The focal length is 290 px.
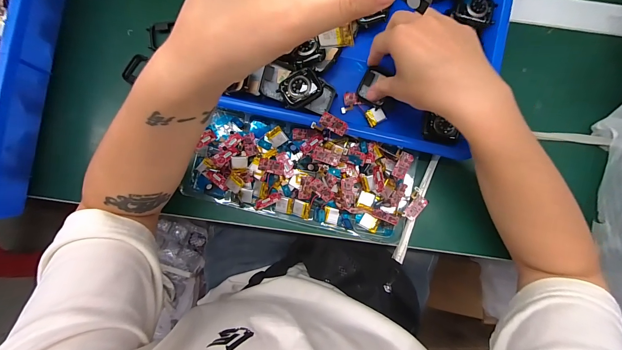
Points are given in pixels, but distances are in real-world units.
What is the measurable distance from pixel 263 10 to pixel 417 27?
0.558ft

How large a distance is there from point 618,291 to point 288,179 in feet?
1.244

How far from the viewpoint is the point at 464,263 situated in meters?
0.733

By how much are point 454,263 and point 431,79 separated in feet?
2.136

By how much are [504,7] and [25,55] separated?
524 mm

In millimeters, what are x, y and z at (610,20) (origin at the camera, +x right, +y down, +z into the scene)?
(348, -180, 332)

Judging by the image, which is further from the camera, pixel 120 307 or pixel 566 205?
pixel 566 205

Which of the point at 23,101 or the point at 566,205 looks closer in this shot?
the point at 566,205

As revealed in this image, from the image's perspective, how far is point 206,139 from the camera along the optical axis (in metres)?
0.324

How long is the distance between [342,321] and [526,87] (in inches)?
14.01

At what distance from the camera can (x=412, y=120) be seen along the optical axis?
1.065 ft

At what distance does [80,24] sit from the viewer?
14.86 inches

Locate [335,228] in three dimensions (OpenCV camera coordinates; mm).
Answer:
(27, 61, 325)

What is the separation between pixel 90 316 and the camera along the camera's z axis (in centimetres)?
19.6

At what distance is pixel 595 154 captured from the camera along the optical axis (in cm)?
32.5

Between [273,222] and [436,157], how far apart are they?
0.675 feet

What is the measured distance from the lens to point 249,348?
0.227 m

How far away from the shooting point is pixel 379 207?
12.89 inches

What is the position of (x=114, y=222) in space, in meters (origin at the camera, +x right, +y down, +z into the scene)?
(-0.168, 0.041, 0.245)

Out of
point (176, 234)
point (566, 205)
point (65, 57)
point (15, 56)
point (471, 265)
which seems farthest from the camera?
point (176, 234)

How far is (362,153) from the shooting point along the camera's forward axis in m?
0.312

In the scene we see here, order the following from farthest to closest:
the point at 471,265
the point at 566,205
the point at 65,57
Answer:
the point at 471,265 > the point at 65,57 > the point at 566,205

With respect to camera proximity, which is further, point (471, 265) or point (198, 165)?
point (471, 265)
